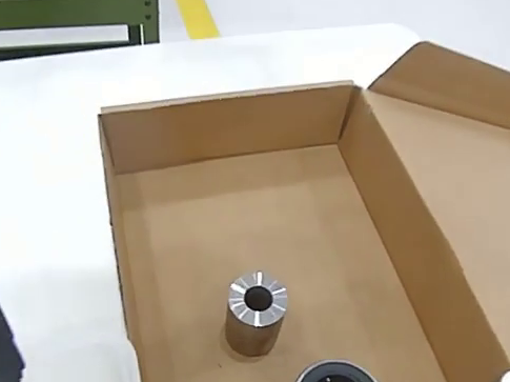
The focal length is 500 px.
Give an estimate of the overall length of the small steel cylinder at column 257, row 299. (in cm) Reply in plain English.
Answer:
The span of the small steel cylinder at column 257, row 299 along its longest direction is 5.8 cm.
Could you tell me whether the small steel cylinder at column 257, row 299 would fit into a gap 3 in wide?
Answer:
Yes
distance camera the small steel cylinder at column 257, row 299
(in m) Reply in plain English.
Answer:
The range from the camera to the small steel cylinder at column 257, row 299 is 0.322 m.
